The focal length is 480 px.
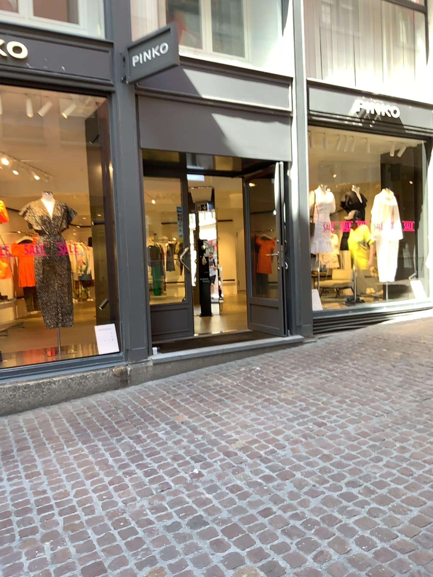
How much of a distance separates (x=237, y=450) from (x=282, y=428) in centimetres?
45

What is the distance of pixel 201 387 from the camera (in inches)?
185

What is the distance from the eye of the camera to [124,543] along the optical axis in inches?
91.2

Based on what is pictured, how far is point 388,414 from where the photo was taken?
354cm

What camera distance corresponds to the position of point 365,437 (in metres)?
3.20

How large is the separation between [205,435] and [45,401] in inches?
73.0

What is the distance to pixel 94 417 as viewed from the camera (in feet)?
13.5

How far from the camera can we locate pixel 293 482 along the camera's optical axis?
2717 mm

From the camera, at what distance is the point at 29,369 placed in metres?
4.86

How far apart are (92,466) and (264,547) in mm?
1448

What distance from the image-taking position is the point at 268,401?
4.11 m

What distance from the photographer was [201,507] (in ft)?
8.40

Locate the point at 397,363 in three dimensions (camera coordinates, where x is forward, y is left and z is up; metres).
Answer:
(4.75, -1.77, -0.75)

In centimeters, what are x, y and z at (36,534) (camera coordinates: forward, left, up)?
(249, 94, -128)

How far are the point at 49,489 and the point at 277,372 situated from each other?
2624 millimetres

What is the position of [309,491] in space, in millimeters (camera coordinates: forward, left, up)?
(2604, -493, -1102)
